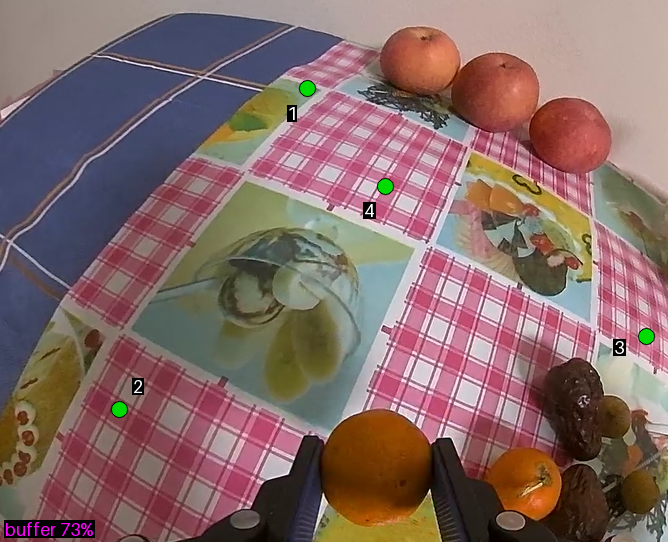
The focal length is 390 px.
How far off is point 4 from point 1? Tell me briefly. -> approx 13.1 centimetres
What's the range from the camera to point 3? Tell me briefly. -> Looks like 20.9 centimetres.
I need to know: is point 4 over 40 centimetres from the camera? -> No
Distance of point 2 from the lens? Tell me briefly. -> Roughly 15.4 centimetres from the viewpoint.
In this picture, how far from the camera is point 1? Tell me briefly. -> Point 1 sits about 30.6 centimetres away.
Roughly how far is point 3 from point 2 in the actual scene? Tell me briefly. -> They're about 33.3 centimetres apart.
